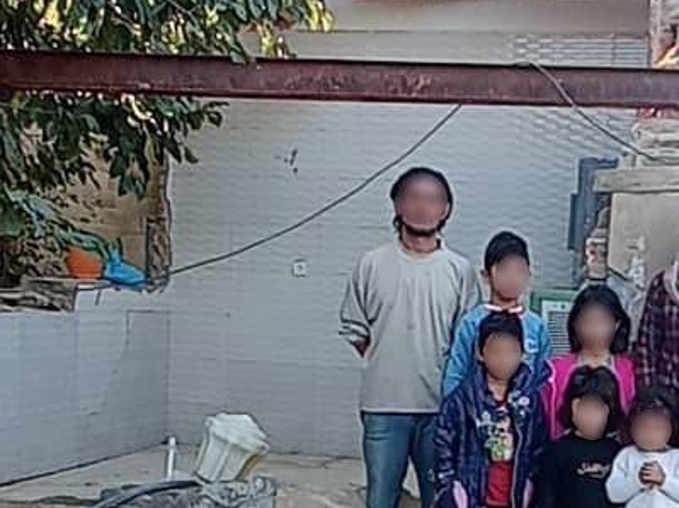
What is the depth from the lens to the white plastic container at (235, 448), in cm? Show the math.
Edge pixels: (198, 449), (269, 449)
Physical size across the view ≈ 30.4 cm
Size in pixels = 269 − 198 = 71 px
Focal length ≈ 1240 px
Depth = focal length × physical size / size in pixels = 1240 × 30.4 / 71 = 530.9 cm
